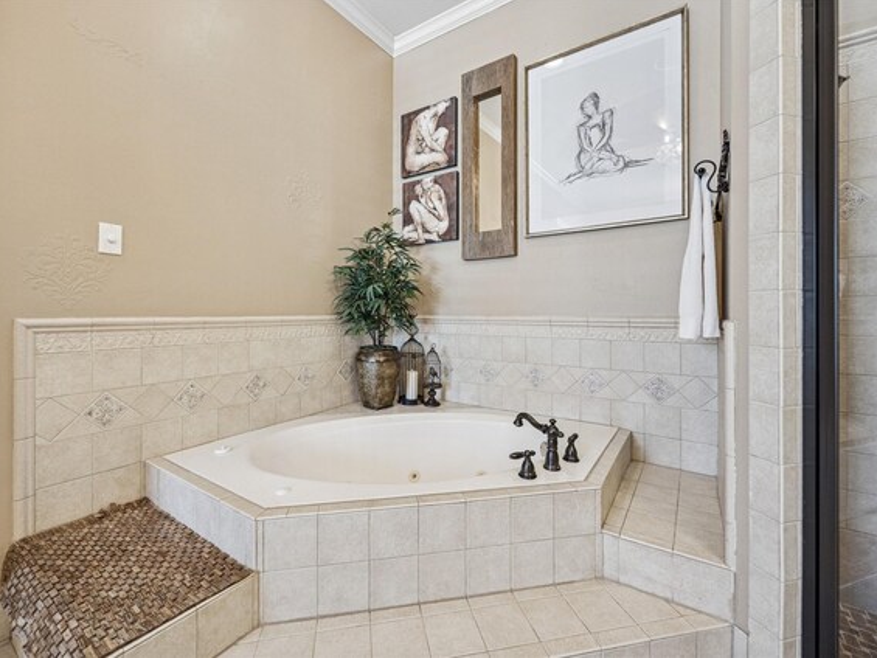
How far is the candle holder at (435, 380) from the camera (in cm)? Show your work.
Edges: (435, 345), (433, 406)
Actual size ≈ 38.6 cm
Apparent size = √((435 - 433)² + (406 - 345)²) = 61 px
Focal length ≈ 410 px
Depth = focal length · actual size / apparent size = 410 · 38.6 / 61 = 259.4 cm
